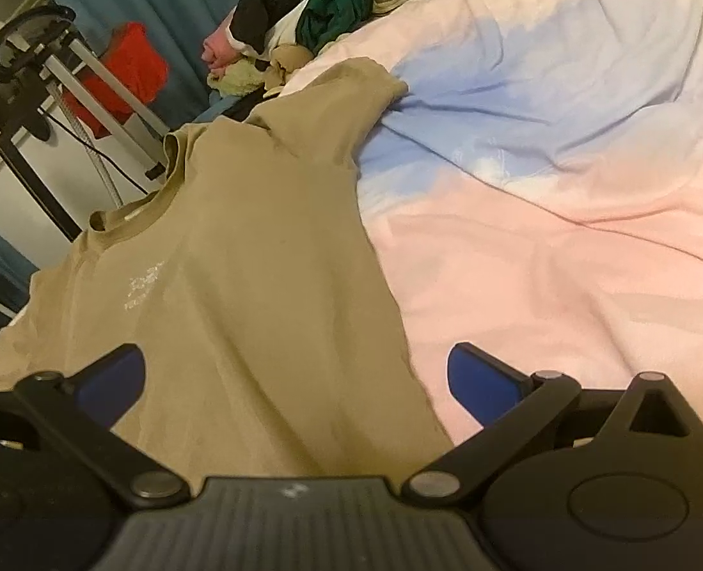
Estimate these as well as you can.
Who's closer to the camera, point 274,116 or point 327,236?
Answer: point 327,236
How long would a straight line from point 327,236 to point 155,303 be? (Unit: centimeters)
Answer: around 18.9 cm
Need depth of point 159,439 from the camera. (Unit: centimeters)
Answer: around 31.3 cm
